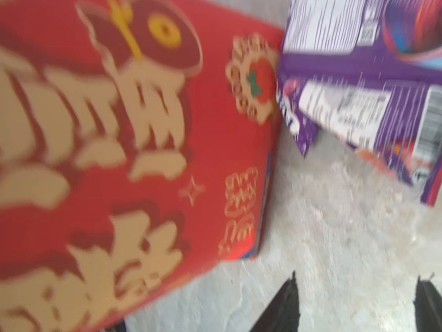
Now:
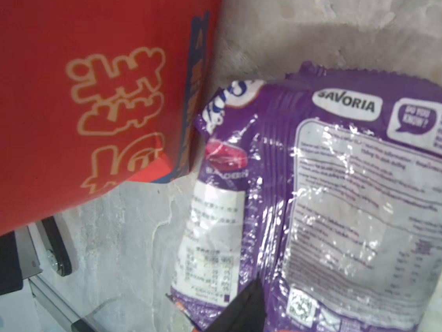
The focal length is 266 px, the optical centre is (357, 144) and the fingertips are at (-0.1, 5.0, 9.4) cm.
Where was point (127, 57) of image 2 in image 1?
[244, 173]
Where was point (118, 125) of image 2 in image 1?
[238, 210]
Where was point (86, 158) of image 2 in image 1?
[224, 228]
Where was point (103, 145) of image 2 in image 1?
[231, 220]
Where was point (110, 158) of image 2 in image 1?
[232, 229]
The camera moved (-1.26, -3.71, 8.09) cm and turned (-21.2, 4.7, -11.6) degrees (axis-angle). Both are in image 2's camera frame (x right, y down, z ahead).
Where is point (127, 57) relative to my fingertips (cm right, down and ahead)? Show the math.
Same point in image 1: (244, 173)
Lens distortion: small
Corrected for the turn = (244, 173) rotated by (21.2, -4.7, 11.6) degrees = (218, 44)
Disparity in x = 218 - 127 = 91 px
Pixels from centre = 218 - 357 = -139 px
Depth = (focal length × move right - pixels from centre × move ahead) / disparity = (266 × (-1.26) - (-139) × 8.09) / 91 = (-335.16 - (-1124.51)) / 91 = 789.35 / 91 = 8.7 cm
Right of the camera = (x - centre x) × depth / focal length = (127 - 357) × 8.7 / 266 = -7.5 cm
Down from the camera = (y - centre y) × depth / focal length = (57 - 144) × 8.7 / 266 = -2.8 cm
From the fingertips = (right, down, depth) - fingertips = (-7.5, -2.8, 8.7) - (-0.1, 5.0, 9.4) = (-7.4, -7.8, -0.7) cm
Would closing now pinch that exact spot? no
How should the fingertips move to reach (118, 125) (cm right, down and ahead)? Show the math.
Same point in image 1: (238, 210)
Lens distortion: small
Corrected for the turn = (238, 210) rotated by (21.2, -4.7, 11.6) degrees = (210, 83)
Disparity in x = 210 - 118 = 92 px
Pixels from centre = 210 - 357 = -147 px
Depth = (focal length × move right - pixels from centre × move ahead) / disparity = (266 × (-1.26) - (-147) × 8.09) / 92 = (-335.16 - (-1189.23)) / 92 = 854.07 / 92 = 9.3 cm
Right of the camera = (x - centre x) × depth / focal length = (118 - 357) × 9.3 / 266 = -8.4 cm
Down from the camera = (y - centre y) × depth / focal length = (125 - 144) × 9.3 / 266 = -0.7 cm
From the fingertips = (right, down, depth) - fingertips = (-8.4, -0.7, 9.3) - (-0.1, 5.0, 9.4) = (-8.3, -5.7, -0.1) cm
Would closing now pinch that exact spot? no
